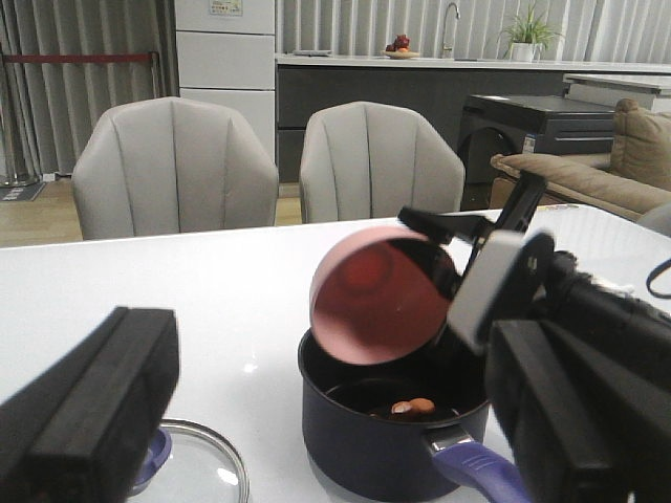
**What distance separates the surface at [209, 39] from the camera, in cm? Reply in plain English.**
The distance from the camera to the surface at [209, 39] is 303.8 centimeters.

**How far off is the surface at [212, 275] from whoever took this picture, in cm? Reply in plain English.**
Looking through the camera, the surface at [212, 275] is about 76.1 centimeters away.

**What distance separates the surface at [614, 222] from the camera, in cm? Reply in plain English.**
The distance from the camera to the surface at [614, 222] is 105.7 centimeters.

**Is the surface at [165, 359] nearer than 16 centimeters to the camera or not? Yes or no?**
Yes

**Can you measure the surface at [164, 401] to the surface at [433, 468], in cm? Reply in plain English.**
The actual distance between the surface at [164, 401] and the surface at [433, 468] is close to 33.6 centimeters.

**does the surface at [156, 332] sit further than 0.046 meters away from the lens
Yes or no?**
Yes

